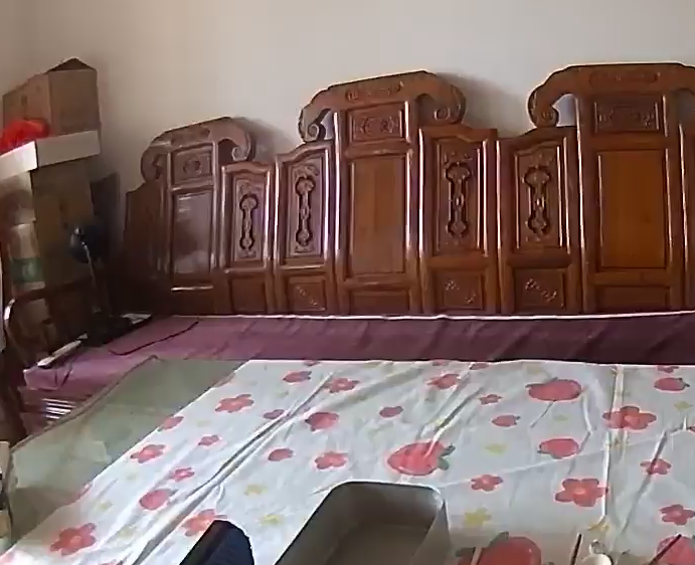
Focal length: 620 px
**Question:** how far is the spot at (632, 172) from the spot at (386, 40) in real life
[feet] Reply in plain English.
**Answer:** As the crow flies, the spot at (386, 40) to the spot at (632, 172) is 2.6 ft.

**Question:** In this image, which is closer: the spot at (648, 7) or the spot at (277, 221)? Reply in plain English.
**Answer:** In the depth comparison of the spot at (648, 7) and the spot at (277, 221), the closer one is the spot at (648, 7).

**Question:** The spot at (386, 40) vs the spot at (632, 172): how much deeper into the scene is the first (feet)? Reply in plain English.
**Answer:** Along the optical axis, the spot at (386, 40) is offset behind the spot at (632, 172) by 1.0 ft.

